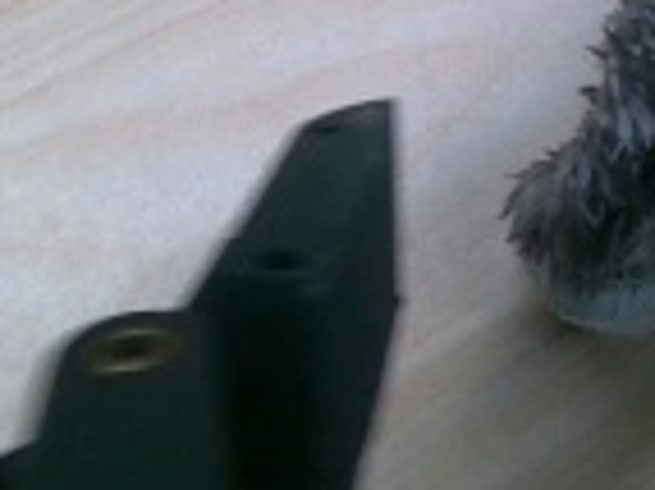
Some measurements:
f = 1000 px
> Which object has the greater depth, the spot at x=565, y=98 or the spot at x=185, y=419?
The spot at x=565, y=98.
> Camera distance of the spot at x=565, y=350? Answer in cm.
Around 12.7 cm.
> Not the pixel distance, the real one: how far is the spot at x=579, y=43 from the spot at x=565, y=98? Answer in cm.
Around 0.9 cm.
